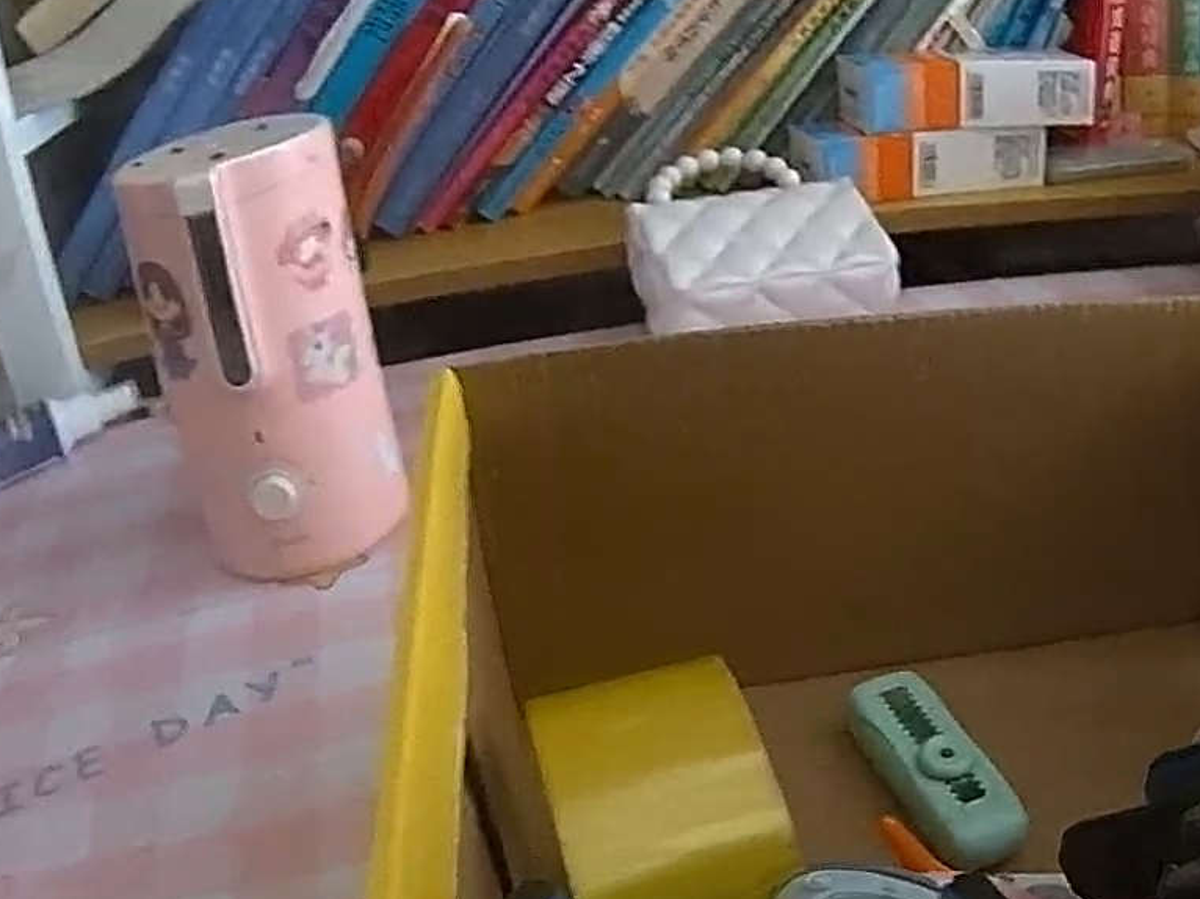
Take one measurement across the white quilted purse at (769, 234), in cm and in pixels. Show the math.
Real span ~ 12.8 cm
Edge pixels: (627, 247), (880, 224)
Span in the image = sqrt((880 - 627)**2 + (247 - 224)**2) = 254 px
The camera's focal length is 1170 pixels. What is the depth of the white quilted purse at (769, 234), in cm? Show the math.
Distance from the camera = focal length * real span / span in the image = 1170 * 12.8 / 254 = 59.0 cm
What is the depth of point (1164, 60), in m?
0.723
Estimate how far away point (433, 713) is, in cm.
19.2
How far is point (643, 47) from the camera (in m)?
0.608
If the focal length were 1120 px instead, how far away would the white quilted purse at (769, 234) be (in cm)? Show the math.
Distance from the camera = focal length * real span / span in the image = 1120 * 12.8 / 254 = 56.4 cm
